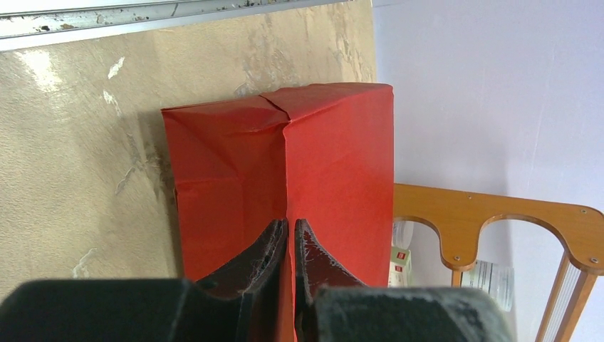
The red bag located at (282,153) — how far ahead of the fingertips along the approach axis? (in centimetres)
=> Approx. 2.9 centimeters
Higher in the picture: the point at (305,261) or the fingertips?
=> The fingertips
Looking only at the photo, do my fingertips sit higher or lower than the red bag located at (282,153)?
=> Lower
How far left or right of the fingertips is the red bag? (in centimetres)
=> 0.5 centimeters to the left
